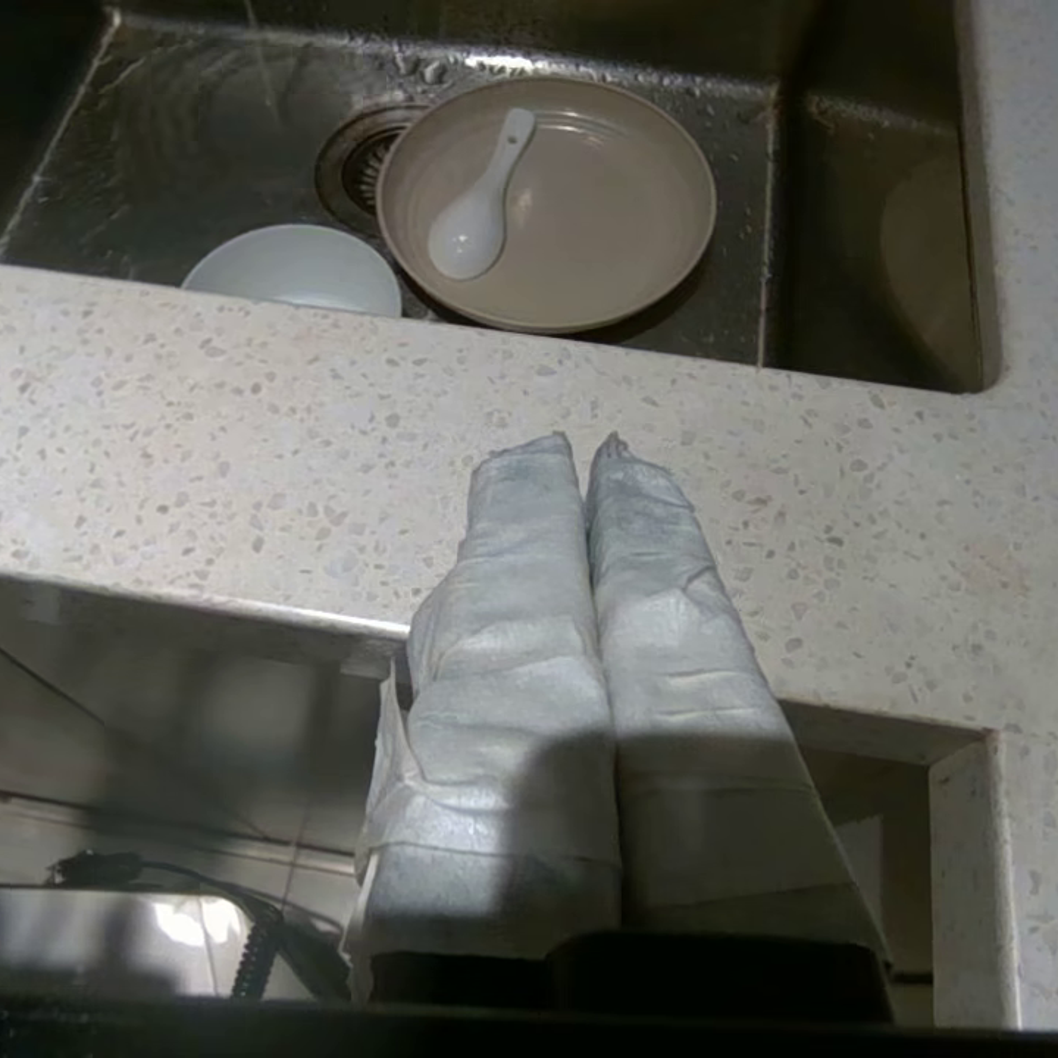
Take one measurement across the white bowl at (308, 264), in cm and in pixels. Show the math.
Real span: about 10.7 cm
Edges: (210, 252), (394, 276)
Apparent span = sqrt((394 - 210)^2 + (276 - 252)^2) = 186 px
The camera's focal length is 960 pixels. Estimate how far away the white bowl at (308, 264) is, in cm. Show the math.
Depth = focal length * real span / apparent span = 960 * 10.7 / 186 = 55.2 cm
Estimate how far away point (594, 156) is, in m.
0.616
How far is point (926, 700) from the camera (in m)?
0.247
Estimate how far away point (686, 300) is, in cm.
59.4
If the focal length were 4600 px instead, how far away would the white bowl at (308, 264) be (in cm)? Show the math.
Depth = focal length * real span / apparent span = 4600 * 10.7 / 186 = 264.6 cm
